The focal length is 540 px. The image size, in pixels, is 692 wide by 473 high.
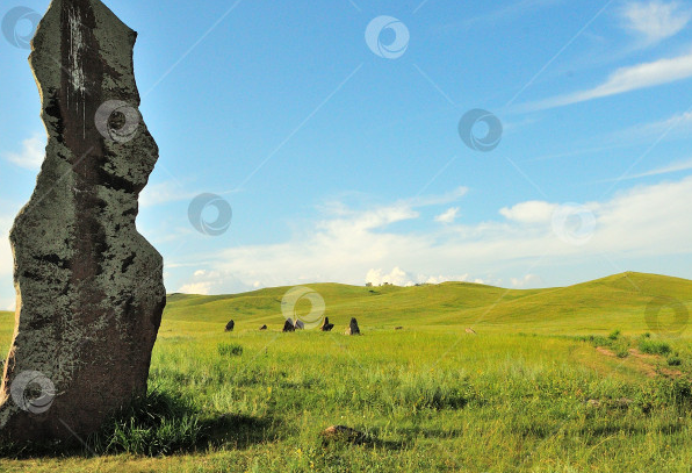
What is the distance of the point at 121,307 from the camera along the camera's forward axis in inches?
352

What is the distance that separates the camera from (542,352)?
2065 centimetres

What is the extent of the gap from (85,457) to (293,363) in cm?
843

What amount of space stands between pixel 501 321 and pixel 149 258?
6057 cm

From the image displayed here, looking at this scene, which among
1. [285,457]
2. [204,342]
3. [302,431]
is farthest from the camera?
[204,342]

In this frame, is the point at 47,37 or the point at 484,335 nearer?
the point at 47,37

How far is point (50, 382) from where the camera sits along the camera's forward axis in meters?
8.37

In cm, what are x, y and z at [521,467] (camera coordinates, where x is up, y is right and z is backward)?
(-311, 237, -723)

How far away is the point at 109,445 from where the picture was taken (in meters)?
8.06

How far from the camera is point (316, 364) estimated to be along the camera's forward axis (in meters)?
15.7

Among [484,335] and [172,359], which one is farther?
[484,335]

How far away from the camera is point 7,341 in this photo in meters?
20.8

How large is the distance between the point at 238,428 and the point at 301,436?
1294 millimetres

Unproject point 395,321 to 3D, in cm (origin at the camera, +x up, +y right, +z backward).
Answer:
(-1148, 673, -7321)

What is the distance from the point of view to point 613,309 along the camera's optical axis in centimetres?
7063

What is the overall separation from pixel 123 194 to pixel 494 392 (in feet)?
28.2

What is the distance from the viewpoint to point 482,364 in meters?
16.6

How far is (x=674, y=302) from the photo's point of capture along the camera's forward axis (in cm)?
7528

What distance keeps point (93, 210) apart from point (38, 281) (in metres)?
1.35

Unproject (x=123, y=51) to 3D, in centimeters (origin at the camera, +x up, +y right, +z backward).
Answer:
(326, -391, -980)

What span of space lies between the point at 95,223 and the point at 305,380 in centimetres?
612

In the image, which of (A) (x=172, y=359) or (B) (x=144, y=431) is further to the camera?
(A) (x=172, y=359)

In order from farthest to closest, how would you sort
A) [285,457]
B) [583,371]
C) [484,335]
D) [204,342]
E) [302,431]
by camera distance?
[484,335]
[204,342]
[583,371]
[302,431]
[285,457]
